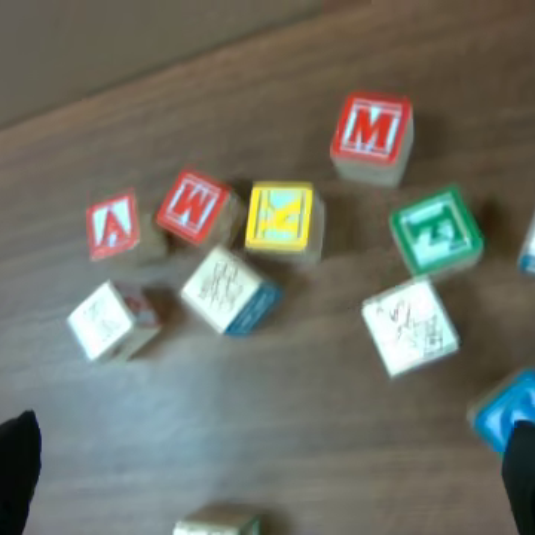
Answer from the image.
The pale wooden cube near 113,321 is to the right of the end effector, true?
no
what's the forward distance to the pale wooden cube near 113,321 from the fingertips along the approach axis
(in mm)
It's 137 mm.
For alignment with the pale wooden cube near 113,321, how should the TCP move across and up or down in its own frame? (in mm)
It's 81 mm left and 55 mm down in the gripper's frame.
